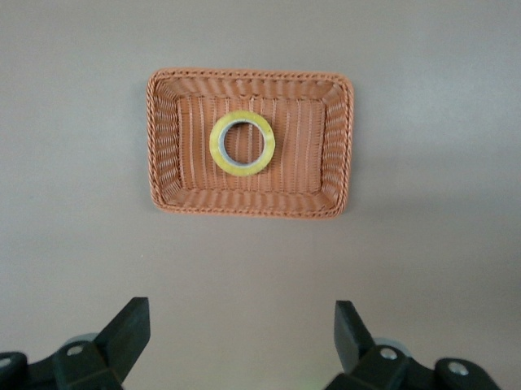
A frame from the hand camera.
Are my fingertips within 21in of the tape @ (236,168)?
Yes
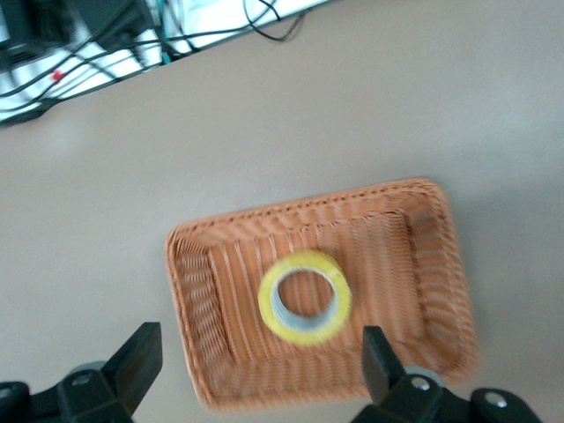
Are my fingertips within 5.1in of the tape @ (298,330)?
No
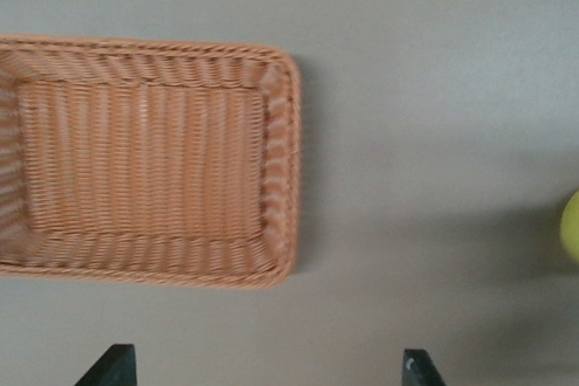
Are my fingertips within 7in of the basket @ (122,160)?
No
